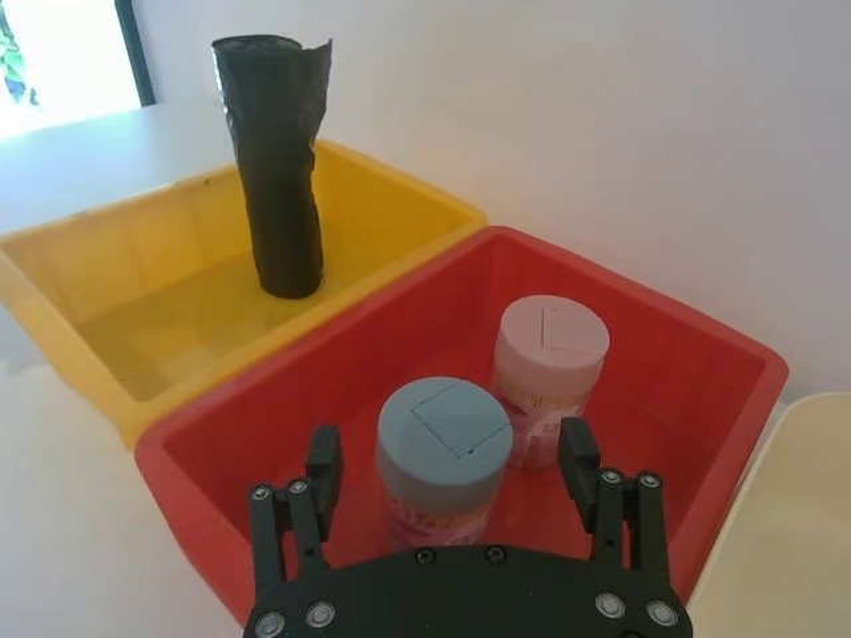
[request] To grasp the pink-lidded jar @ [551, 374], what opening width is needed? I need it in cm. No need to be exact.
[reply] Approx. 4 centimeters
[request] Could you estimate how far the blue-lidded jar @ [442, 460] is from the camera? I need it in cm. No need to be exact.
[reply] Approx. 18 centimeters
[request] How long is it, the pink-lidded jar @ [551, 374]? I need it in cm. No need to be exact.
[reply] Approx. 8 centimeters
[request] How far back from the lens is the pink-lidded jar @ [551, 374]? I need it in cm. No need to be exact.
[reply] Approx. 22 centimeters
